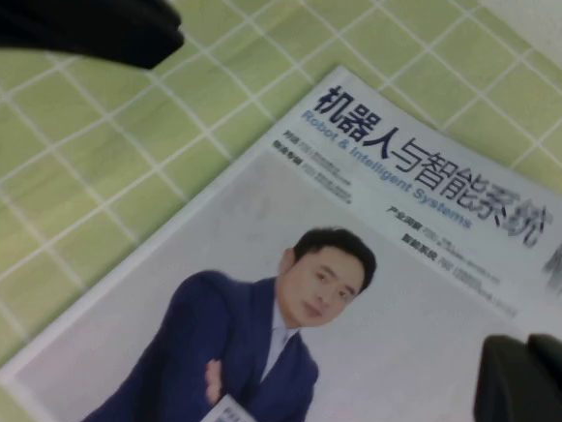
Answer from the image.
Q: Work out how far the spot at column 279, row 143 is from the camera's viewpoint. Give it in centimetres. Answer in JSON.
A: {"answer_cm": 37.3}
Q: What's the straight distance from the spot at column 279, row 143 over to the spot at column 107, row 393 in centimetres? Answer in JSON.
A: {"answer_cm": 17.7}
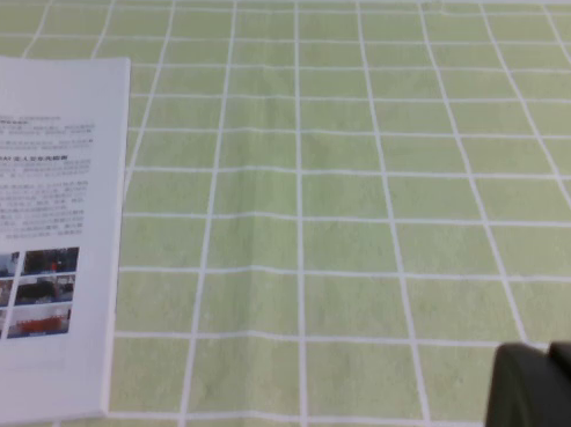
Q: Work out how far the spot at column 555, row 293 is from the camera's viewpoint. Give it in centimetres. Answer in JSON.
A: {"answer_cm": 33.0}
Q: What's the straight distance from the spot at column 271, row 123 over to the spot at column 198, row 326 in centimetres? Answer in JSON.
A: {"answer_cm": 16.3}
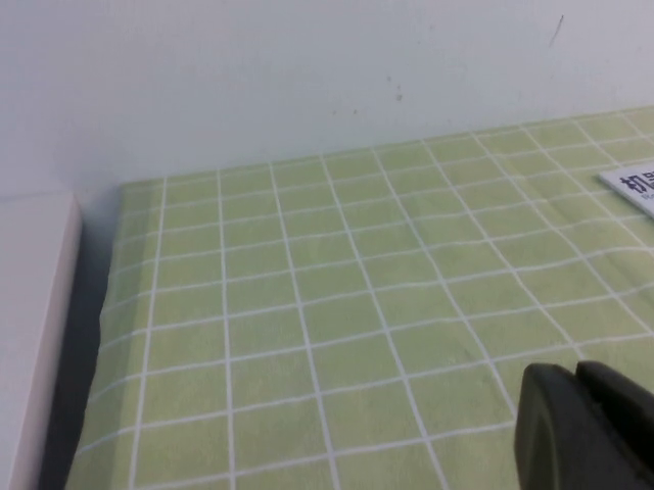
Q: Work out how far the spot at column 459, row 34 is from the camera's viewpoint. Give it in centimetres. Answer in JSON.
A: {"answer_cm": 55.0}
Q: What's the straight distance from the spot at column 103, row 148 over to the spot at column 269, row 342 in centimetres? Answer in JSON.
A: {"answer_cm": 28.0}
